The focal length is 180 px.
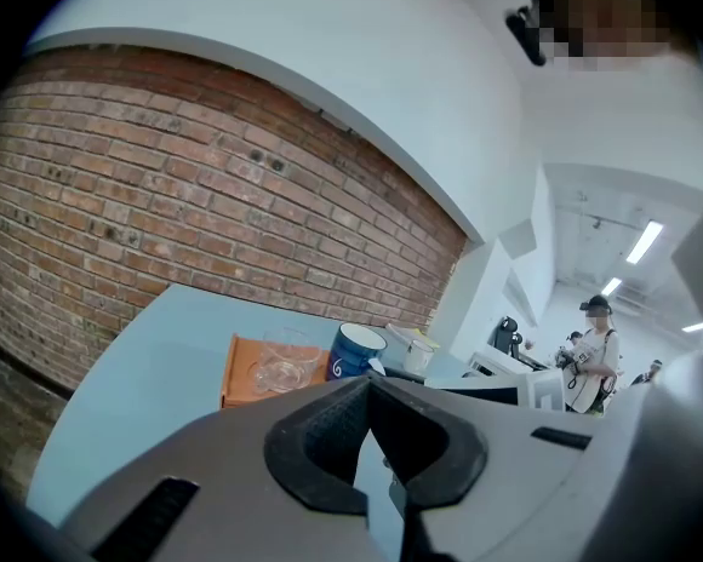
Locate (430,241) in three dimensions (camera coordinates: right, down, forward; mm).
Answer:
(397, -203, 864)

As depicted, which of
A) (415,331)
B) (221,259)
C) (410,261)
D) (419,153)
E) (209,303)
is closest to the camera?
(209,303)

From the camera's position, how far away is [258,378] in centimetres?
18.4

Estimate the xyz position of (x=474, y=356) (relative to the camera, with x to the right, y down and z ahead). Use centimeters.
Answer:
(90.4, 55.6, 111.5)

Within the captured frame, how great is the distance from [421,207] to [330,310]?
2.006 feet

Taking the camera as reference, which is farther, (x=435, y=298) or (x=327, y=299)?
(x=435, y=298)

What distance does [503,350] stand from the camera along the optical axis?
183.8 cm

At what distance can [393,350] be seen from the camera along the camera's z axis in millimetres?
639

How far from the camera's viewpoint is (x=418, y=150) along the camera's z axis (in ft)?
1.760

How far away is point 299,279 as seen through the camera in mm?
627

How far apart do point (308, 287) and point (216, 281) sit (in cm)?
30.4

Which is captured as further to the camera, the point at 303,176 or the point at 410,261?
the point at 410,261

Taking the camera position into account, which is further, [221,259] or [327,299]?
[327,299]

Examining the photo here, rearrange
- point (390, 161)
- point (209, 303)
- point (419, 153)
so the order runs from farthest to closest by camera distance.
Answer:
point (390, 161)
point (419, 153)
point (209, 303)

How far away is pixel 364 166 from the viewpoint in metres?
0.611

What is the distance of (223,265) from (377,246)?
553 mm

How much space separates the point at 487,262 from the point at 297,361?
1.066 m

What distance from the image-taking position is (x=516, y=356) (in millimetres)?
1974

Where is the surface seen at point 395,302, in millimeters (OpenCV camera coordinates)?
(215, 103, 865)

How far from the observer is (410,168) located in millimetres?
605

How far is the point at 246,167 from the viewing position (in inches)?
17.96

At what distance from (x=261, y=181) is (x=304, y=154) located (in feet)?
0.527

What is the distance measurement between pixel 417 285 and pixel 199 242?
916 mm
